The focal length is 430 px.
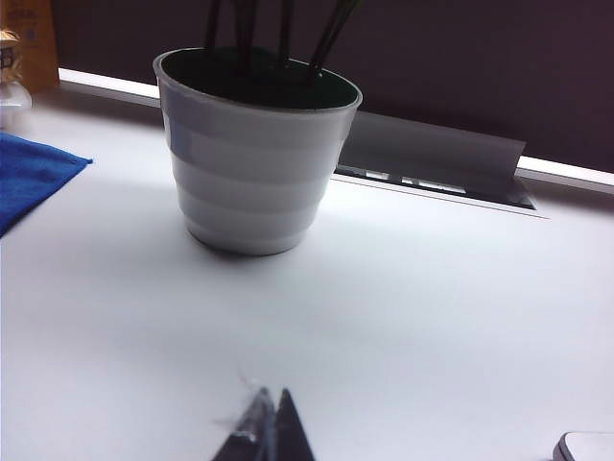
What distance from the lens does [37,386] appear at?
238 millimetres

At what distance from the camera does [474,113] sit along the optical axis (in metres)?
0.614

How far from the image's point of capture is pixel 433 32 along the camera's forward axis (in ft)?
1.856

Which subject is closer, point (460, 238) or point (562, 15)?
point (460, 238)

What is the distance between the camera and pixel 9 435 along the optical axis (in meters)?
0.212

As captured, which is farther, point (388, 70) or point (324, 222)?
point (388, 70)

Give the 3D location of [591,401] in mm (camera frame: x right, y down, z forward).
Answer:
(186, 114, 293)

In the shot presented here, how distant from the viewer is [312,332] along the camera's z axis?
0.304m

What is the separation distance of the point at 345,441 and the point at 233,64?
0.287m

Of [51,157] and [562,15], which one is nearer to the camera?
[51,157]

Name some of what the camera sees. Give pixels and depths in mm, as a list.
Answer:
- blue cloth (34, 177): 408 mm
- white ribbed plant pot (257, 155): 301 mm

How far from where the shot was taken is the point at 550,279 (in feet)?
1.359

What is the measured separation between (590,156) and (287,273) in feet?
1.717

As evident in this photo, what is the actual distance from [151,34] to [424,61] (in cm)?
37.3

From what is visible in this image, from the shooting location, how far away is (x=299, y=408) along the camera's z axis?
252mm

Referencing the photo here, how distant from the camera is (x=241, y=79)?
347 millimetres

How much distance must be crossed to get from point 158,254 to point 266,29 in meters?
0.351

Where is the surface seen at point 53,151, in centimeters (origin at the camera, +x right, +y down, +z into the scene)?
(-26.3, -8.1, 44.0)
